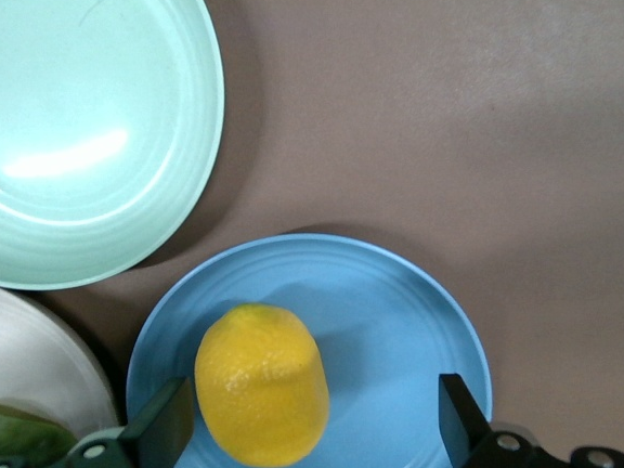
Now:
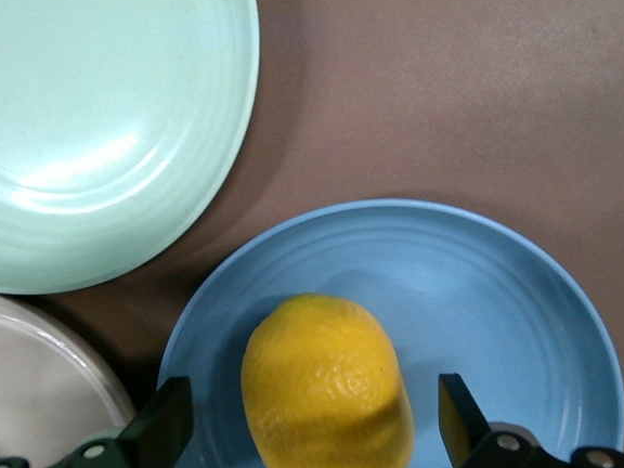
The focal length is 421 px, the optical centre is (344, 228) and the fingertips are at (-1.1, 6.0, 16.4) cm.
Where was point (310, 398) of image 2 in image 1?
[244, 383]
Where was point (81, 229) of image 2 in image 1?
[72, 236]
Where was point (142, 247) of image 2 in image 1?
[123, 257]
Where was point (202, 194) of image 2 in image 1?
[176, 214]
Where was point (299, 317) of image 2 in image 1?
[241, 322]
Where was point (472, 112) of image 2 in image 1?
[395, 164]
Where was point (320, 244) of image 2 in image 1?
[266, 262]
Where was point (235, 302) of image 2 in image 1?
[196, 303]
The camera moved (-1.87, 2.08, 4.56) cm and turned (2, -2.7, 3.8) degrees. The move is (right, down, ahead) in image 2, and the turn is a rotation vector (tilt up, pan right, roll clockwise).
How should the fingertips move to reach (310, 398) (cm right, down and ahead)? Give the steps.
Match in image 1: (244, 383)
Lens distortion: small
With the camera's turn undone = (244, 383) rotated by (-2, 2.7, -3.8) degrees = (274, 404)
Disparity in x = 274 − 310 = -36 px
Pixels from centre = 274 − 344 = -70 px
Depth = (focal length × move right − pixels from centre × move ahead) / disparity = (421 × (-1.87) − (-70) × 4.56) / (-36) = (-787.27 − (-319.2)) / (-36) = -468.07 / (-36) = 13.0 cm
Right of the camera = (x − centre x) × depth / focal length = (310 − 344) × 13.0 / 421 = -1.0 cm
Down from the camera = (y − centre y) × depth / focal length = (398 − 228) × 13.0 / 421 = 5.2 cm
From the fingertips = (right, down, depth) − fingertips = (-1.0, 5.2, 13.0) − (-1.1, 6.0, 16.4) = (0.1, -0.8, -3.4) cm
Between the fingers? maybe
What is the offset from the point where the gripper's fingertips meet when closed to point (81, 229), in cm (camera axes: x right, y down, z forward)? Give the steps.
Match in image 1: (72, 236)
Lens distortion: small
With the camera's turn undone = (72, 236) rotated by (-2, 2.7, -3.8) degrees = (100, 267)
Disparity in y = 267 − 229 = 38 px
Pixels from centre = 267 − 228 = 39 px
Depth = (focal length × move down − pixels from centre × move ahead) / disparity = (421 × 2.08 − 39 × 4.56) / 38 = (875.68 − 177.84) / 38 = 697.84 / 38 = 18.4 cm
Right of the camera = (x − centre x) × depth / focal length = (81 − 344) × 18.4 / 421 = -11.5 cm
Down from the camera = (y − centre y) × depth / focal length = (229 − 228) × 18.4 / 421 = 0.0 cm
From the fingertips = (right, down, depth) − fingertips = (-11.5, 0.0, 18.4) − (-1.1, 6.0, 16.4) = (-10.4, -6.0, 2.0) cm
Between the fingers? no
